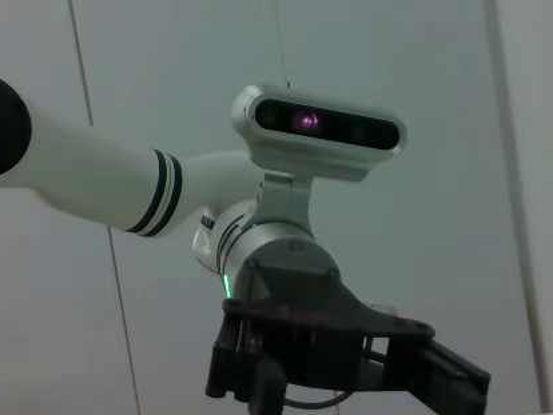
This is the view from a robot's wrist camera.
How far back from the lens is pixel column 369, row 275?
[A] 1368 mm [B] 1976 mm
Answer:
[A] 1368 mm
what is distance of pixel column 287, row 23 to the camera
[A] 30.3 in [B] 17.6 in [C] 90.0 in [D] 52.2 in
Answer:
[D] 52.2 in
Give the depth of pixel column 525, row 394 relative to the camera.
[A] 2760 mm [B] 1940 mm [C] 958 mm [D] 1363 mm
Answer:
[D] 1363 mm
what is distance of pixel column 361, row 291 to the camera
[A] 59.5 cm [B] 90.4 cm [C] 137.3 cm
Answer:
[C] 137.3 cm
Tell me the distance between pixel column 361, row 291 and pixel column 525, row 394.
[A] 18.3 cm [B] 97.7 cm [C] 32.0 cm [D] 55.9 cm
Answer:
[C] 32.0 cm
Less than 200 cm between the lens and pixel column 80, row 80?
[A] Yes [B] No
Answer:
[A] Yes
